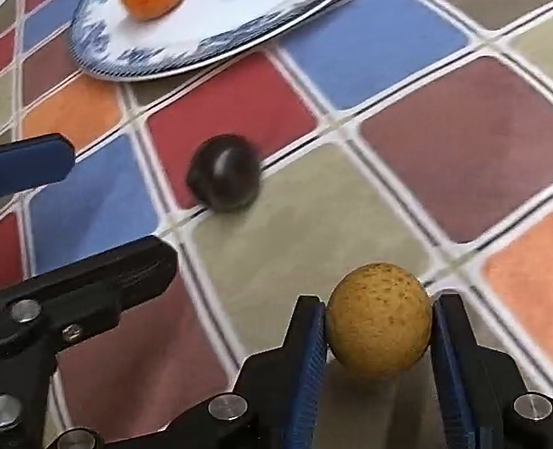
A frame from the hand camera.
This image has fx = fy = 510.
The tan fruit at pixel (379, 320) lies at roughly eleven centimetres from the camera.
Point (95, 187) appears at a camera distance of twenty-three centimetres.
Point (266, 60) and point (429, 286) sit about fourteen centimetres from each other.
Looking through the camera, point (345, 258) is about seventeen centimetres away.
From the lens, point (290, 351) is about ten centimetres away.
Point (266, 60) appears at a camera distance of twenty-four centimetres.
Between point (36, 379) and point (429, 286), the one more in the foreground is point (36, 379).
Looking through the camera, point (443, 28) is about twenty-one centimetres away.
